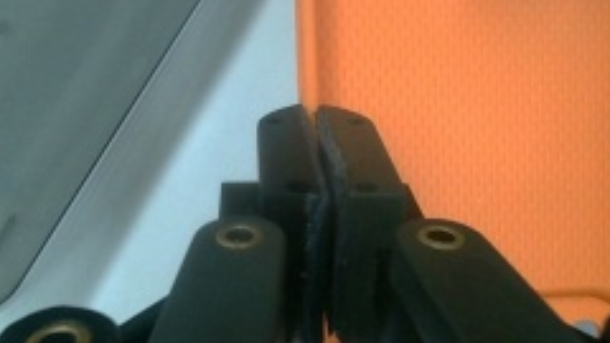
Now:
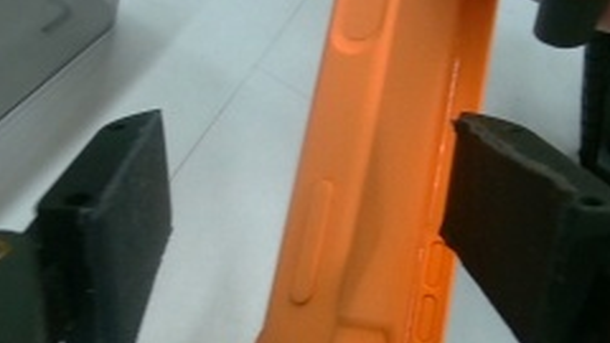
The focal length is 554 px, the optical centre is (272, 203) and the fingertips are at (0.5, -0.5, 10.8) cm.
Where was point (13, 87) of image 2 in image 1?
[180, 10]
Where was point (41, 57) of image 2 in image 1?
out of view
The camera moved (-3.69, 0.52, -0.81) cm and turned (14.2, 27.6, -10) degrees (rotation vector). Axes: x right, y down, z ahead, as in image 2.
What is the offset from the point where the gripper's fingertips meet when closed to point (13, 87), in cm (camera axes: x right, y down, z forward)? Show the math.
In image 1: (180, 10)
Lens distortion: small
Without the rotation = (180, 10) rotated by (-14.2, -27.6, 10) degrees = (-96, 92)
Disparity in x = -96 - 13 = -109 px
Pixels from centre = -96 - 272 = -368 px
Depth = (focal length * move right - pixels from centre * move ahead) / disparity = (554 * (-3.69) - (-368) * (-0.81)) / (-109) = (-2044.26 - 298.08) / (-109) = -2342.34 / (-109) = 21.5 cm
Right of the camera = (x - centre x) * depth / focal length = (13 - 272) * 21.5 / 554 = -10.1 cm
Down from the camera = (y - centre y) * depth / focal length = (87 - 203) * 21.5 / 554 = -4.5 cm
Offset = (right, down, depth) - fingertips = (-10.1, -4.5, 21.5) - (0.5, -0.5, 10.8) = (-10.6, -4.0, 10.7) cm
Between the fingers? no
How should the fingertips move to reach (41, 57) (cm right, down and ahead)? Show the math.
In image 1: out of view, so can't triangulate
Depth ≈ 21.6 cm
Right of the camera = (x - centre x) * depth / focal length = (41 - 272) * 21.6 / 554 = -9.0 cm
Down from the camera = (y - centre y) * depth / focal length = (57 - 203) * 21.6 / 554 = -5.7 cm
Offset = (right, down, depth) - fingertips = (-9.0, -5.7, 21.6) - (0.5, -0.5, 10.8) = (-9.5, -5.2, 10.8) cm
Between the fingers? no
